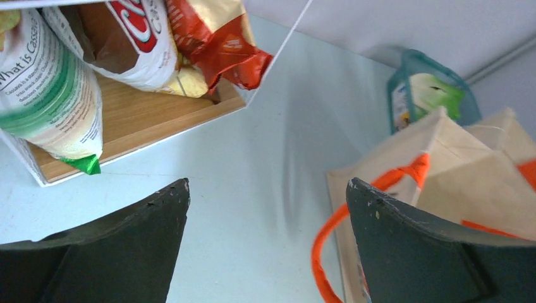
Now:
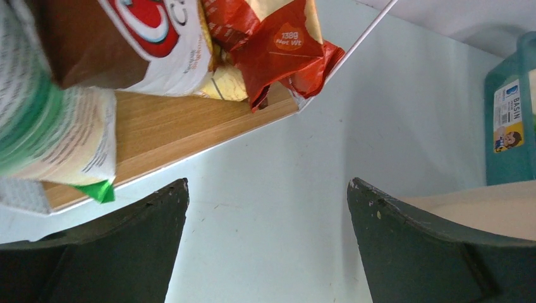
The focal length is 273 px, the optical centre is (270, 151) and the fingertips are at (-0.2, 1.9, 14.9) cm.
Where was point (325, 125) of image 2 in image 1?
[267, 117]
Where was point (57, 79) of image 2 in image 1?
[93, 54]
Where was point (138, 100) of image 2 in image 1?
[116, 97]
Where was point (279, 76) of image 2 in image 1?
[227, 67]
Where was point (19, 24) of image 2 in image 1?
[52, 27]
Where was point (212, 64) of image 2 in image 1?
[177, 65]
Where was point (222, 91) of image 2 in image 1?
[185, 88]
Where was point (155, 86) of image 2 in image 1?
[140, 75]
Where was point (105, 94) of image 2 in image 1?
[95, 85]
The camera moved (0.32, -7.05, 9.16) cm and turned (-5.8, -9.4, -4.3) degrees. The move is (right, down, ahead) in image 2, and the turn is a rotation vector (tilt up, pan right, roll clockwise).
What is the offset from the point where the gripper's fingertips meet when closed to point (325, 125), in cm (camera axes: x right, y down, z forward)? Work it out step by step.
Same point in image 1: (267, 117)
Lens distortion: small
Corrected for the turn = (267, 117) rotated by (5.8, 9.4, 4.3) degrees = (316, 89)
Disparity in y = 89 - 125 = -36 px
Pixels from centre = 89 - 151 = -62 px
Depth = (focal length · move down - pixels from centre · move ahead) / disparity = (273 · (-7.05) - (-62) · 9.16) / (-36) = (-1924.65 - (-567.92)) / (-36) = -1356.73 / (-36) = 37.7 cm
Right of the camera ≈ 7.7 cm
Down from the camera ≈ -3.7 cm
From the fingertips = (right, down, depth) - fingertips = (7.7, -3.7, 37.7) - (-0.2, 1.9, 14.9) = (7.9, -5.6, 22.8) cm
Would closing now pinch that exact spot? no
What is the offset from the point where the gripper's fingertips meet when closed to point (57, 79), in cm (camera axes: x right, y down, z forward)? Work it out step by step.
Same point in image 1: (93, 54)
Lens distortion: small
Corrected for the turn = (93, 54) rotated by (5.8, 9.4, 4.3) degrees = (153, 20)
Disparity in x = 153 - 57 = 96 px
Pixels from centre = 153 - 270 = -117 px
Depth = (focal length · move right - pixels from centre · move ahead) / disparity = (273 · 0.32 - (-117) · 9.16) / 96 = (87.36 - (-1071.72)) / 96 = 1159.08 / 96 = 12.1 cm
Right of the camera ≈ -9.6 cm
Down from the camera ≈ -3.2 cm
From the fingertips = (right, down, depth) - fingertips = (-9.6, -3.2, 12.1) - (-0.2, 1.9, 14.9) = (-9.4, -5.1, -2.8) cm
Would closing now pinch that exact spot? no
